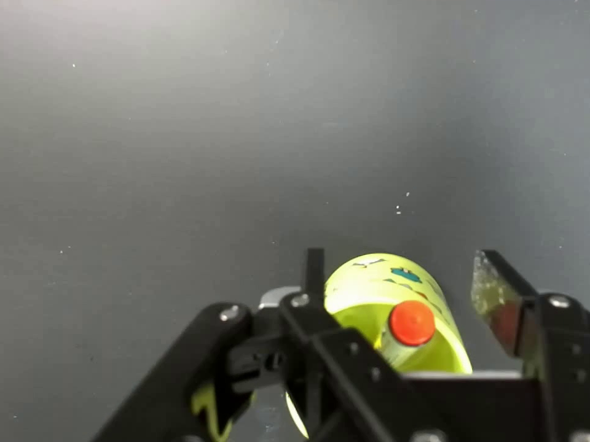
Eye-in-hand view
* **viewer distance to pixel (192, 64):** 0.297 m.
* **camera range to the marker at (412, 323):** 0.171 m.
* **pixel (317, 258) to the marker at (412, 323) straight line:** 0.048 m.
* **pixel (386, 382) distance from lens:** 0.084 m.
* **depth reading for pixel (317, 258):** 0.155 m.
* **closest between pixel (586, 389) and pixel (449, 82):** Pixel (586, 389).
